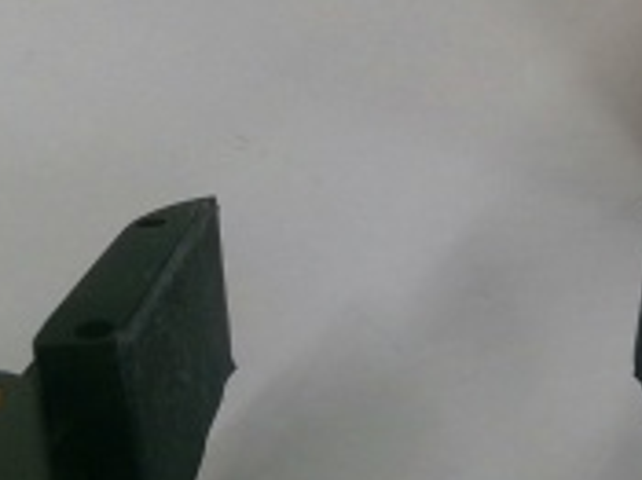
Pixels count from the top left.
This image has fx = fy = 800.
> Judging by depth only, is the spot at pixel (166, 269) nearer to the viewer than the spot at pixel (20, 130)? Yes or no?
yes
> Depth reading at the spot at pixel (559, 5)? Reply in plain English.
Somewhere near 7.2 in.
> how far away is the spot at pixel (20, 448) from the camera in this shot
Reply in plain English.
Maybe 2.6 in.
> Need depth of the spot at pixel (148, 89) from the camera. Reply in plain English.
The camera is 6.6 in from the spot at pixel (148, 89).
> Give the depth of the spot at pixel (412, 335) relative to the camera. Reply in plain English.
Close to 5.4 in.
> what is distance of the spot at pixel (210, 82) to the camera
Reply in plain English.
The camera is 6.7 in from the spot at pixel (210, 82).
